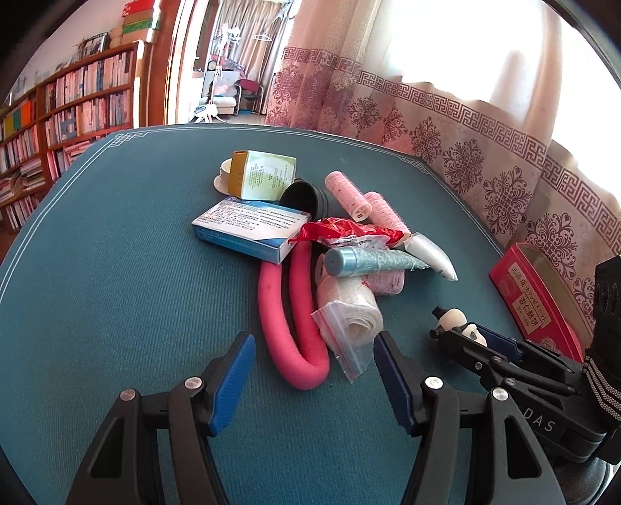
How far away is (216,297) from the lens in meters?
0.158

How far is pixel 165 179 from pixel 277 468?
30.9cm

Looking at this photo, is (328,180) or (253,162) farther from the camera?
(328,180)

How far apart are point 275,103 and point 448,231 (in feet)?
2.251

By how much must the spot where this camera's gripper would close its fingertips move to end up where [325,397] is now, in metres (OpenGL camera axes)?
(0.007, -0.039, 0.001)

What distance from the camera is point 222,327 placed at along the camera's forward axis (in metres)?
0.145

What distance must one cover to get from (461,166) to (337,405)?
564 millimetres

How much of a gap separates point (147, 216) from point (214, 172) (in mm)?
110

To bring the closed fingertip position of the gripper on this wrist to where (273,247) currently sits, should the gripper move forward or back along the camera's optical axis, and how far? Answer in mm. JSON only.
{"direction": "forward", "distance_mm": 28}

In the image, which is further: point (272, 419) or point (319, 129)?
point (319, 129)

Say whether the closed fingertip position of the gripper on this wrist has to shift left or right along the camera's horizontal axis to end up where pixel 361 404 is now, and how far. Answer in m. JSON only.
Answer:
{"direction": "right", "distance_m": 0.030}

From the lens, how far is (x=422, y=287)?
21.7 centimetres

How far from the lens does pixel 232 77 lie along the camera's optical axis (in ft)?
9.876

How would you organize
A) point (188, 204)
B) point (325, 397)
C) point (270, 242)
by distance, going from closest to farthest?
point (325, 397), point (270, 242), point (188, 204)

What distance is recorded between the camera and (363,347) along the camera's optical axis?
0.137 meters

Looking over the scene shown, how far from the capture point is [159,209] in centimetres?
20.0

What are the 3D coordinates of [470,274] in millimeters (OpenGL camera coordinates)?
(198, -1, -256)

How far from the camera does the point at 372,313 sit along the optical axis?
5.24 inches

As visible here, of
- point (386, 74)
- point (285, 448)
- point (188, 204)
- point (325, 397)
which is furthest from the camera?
point (386, 74)

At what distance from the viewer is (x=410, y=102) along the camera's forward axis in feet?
1.681

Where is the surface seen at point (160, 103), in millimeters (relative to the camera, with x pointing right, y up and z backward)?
(-958, 1064, -965)

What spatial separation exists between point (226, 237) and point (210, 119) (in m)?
3.565

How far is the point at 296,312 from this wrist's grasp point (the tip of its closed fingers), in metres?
0.028

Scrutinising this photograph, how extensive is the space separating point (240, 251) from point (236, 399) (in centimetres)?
11.4

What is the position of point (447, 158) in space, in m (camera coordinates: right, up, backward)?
(0.323, 0.279, -0.465)

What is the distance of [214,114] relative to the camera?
8.564 ft

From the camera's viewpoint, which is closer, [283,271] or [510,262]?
[283,271]
